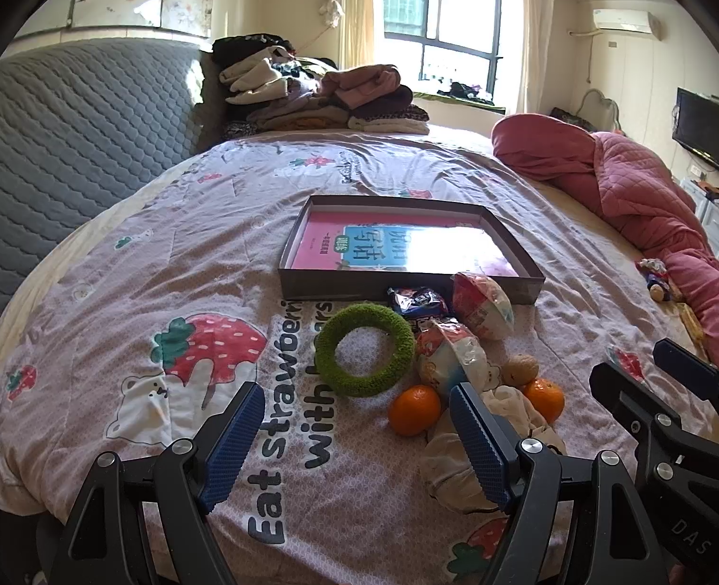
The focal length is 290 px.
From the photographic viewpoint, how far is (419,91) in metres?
2.390

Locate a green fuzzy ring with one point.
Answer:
[365, 351]

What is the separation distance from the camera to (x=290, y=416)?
7.60 inches

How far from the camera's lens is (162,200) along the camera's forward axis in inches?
20.34

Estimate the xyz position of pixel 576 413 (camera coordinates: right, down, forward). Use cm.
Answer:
(19.4, 10.5, 19.3)

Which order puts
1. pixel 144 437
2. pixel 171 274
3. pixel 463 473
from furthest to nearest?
pixel 171 274 → pixel 144 437 → pixel 463 473

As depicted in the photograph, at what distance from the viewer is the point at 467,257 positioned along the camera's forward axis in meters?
0.373

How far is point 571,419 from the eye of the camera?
0.191 meters

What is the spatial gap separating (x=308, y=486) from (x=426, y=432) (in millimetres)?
90

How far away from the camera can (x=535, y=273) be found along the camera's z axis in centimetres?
31.4

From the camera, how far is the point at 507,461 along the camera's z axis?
0.064m

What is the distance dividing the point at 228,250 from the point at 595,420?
45.9cm

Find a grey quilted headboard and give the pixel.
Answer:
(79, 125)

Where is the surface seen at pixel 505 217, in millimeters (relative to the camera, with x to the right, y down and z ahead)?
(285, -149, 514)

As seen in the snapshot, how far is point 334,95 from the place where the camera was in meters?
1.158

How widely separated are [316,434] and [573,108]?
149.30 inches

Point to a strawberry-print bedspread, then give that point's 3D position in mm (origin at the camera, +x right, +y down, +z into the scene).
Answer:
(222, 248), at (-187, -61, 368)

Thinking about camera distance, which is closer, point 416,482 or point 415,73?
point 416,482

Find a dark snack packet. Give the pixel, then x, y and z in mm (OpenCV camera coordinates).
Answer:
(419, 303), at (53, 10, 254)

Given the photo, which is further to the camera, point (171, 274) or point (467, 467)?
point (171, 274)

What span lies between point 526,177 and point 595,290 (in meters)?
0.631
